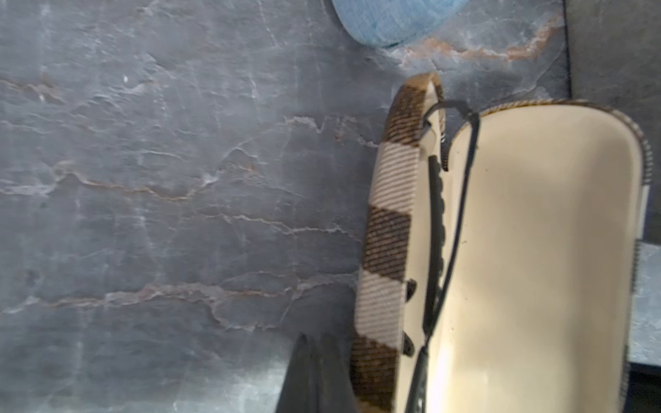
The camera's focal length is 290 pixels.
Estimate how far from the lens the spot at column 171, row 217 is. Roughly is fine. Looks like 10 centimeters.
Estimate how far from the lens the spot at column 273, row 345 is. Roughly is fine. Looks like 12 centimeters.
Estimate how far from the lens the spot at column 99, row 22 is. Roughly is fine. Looks like 9 centimeters.
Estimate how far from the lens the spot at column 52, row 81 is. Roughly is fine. Looks like 9 centimeters.
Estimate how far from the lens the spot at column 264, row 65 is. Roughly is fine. Looks like 11 centimeters.
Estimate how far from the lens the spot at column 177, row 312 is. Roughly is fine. Looks like 11 centimeters.
